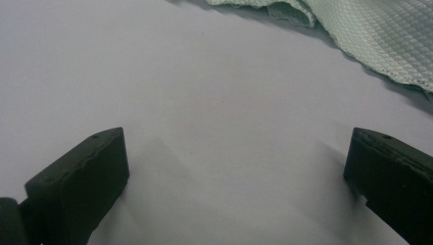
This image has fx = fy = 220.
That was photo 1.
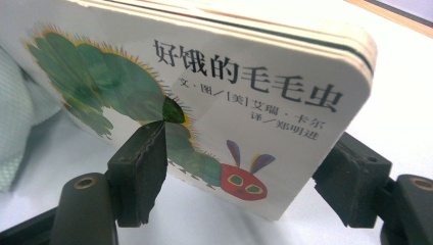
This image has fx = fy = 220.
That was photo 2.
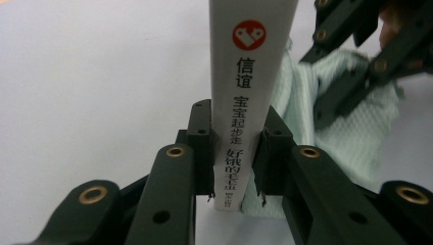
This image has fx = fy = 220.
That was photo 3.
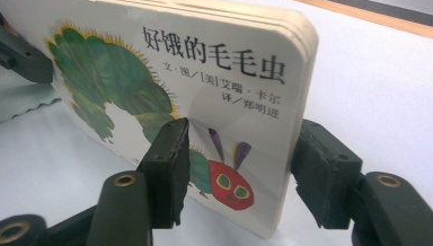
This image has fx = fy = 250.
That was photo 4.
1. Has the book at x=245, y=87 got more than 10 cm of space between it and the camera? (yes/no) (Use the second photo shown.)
No.
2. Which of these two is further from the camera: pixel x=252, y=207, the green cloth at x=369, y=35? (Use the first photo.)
green cloth at x=369, y=35
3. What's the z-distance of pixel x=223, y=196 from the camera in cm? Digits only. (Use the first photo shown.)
9.0
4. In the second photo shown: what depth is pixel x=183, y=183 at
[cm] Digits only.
16.3
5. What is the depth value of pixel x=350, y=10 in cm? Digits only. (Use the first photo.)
14.2
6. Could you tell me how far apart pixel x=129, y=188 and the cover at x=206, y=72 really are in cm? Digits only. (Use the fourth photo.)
3.9
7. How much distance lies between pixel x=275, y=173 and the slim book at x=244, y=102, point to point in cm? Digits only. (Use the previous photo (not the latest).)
3.0
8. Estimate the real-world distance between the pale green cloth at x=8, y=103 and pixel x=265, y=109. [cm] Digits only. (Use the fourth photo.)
29.1
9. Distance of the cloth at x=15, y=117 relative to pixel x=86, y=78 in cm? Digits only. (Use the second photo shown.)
9.5
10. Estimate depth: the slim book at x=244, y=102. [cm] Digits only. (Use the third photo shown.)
7.1
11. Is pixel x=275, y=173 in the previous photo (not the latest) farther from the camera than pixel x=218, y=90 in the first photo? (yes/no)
No.
